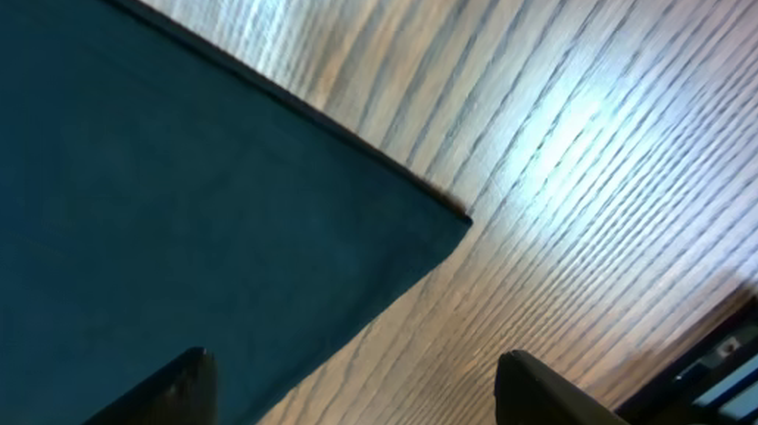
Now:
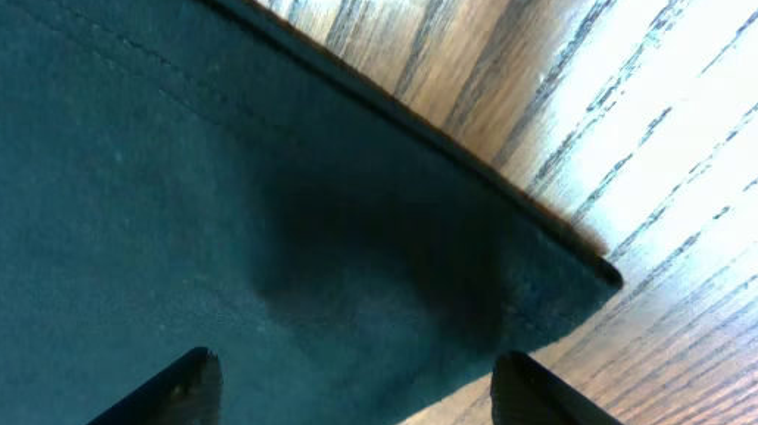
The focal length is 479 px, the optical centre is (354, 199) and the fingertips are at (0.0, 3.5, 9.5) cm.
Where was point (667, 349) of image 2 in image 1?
[506, 265]
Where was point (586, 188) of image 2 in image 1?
[451, 175]
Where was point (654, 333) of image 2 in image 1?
[497, 256]
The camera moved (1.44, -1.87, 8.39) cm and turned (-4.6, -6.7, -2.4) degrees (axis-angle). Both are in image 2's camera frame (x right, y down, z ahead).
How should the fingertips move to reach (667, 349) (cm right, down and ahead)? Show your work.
Match in image 1: (506, 265)
Lens distortion: small
Corrected for the turn = (506, 265) rotated by (4.6, 6.7, 2.4) degrees = (566, 236)
Disparity in y = 236 - 349 = -113 px
Pixels from centre = 236 - 199 = 37 px
Depth = (focal length · move down - pixels from centre · move ahead) / disparity = (479 · (-1.87) - 37 · 8.39) / (-113) = (-895.73 - 310.43) / (-113) = -1206.16 / (-113) = 10.7 cm
Right of the camera = (x - centre x) · depth / focal length = (667 - 354) · 10.7 / 479 = 7.0 cm
Down from the camera = (y - centre y) · depth / focal length = (349 - 199) · 10.7 / 479 = 3.4 cm
Offset = (right, down, depth) - fingertips = (7.0, 3.4, 10.7) - (0.0, 3.5, 9.5) = (7.0, -0.1, 1.2) cm
Would closing now pinch that exact spot? no
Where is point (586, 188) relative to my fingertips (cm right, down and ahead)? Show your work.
Match in image 1: (451, 175)
Lens distortion: small
Corrected for the turn = (451, 175) rotated by (4.6, 6.7, 2.4) degrees = (514, 140)
Disparity in x = 514 - 586 = -72 px
Pixels from centre = 514 - 354 = 160 px
Depth = (focal length · move right - pixels from centre · move ahead) / disparity = (479 · 1.44 - 160 · 8.39) / (-72) = (689.76 - 1342.4) / (-72) = -652.64 / (-72) = 9.1 cm
Right of the camera = (x - centre x) · depth / focal length = (586 - 354) · 9.1 / 479 = 4.4 cm
Down from the camera = (y - centre y) · depth / focal length = (188 - 199) · 9.1 / 479 = -0.2 cm
Offset = (right, down, depth) - fingertips = (4.4, -0.2, 9.1) - (0.0, 3.5, 9.5) = (4.4, -3.7, -0.4) cm
Would closing now pinch that exact spot? no
